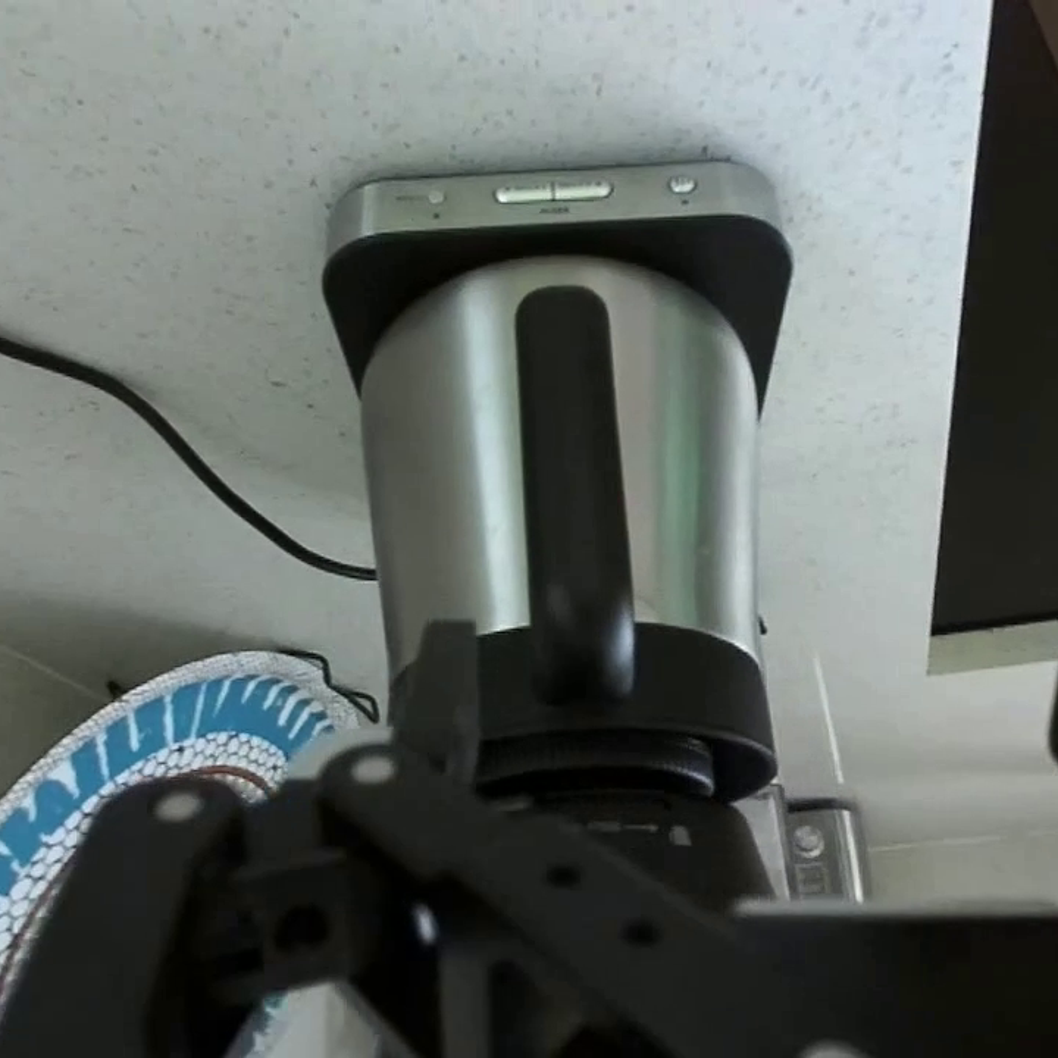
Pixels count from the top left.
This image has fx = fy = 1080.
Ignore everything else; how wide is the handle near (573, 492)? [cm] Roughly is fine. The real width of the handle near (573, 492) is roughly 3 centimeters.
I'd like the real length of the handle near (573, 492), please. [cm] Roughly is fine. At its longest, the handle near (573, 492) measures roughly 12 centimeters.
Tell me the distance between the camera and the handle near (573, 492). [cm] Roughly is fine. From the viewpoint of this photo, the handle near (573, 492) is 29 centimeters away.
